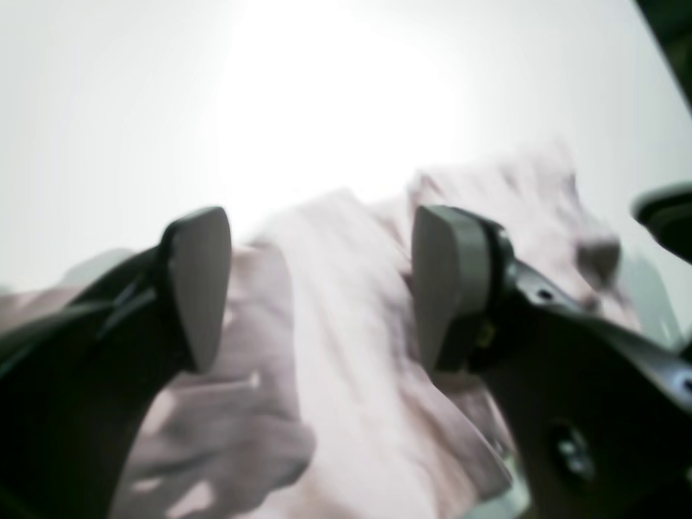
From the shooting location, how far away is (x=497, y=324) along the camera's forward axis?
8.0 centimetres

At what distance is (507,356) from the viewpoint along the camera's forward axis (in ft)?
0.259

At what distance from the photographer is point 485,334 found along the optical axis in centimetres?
8.2

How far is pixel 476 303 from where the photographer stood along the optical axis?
7.8cm

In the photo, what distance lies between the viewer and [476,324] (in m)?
0.080

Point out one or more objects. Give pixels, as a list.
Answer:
- T-shirt (353, 346)
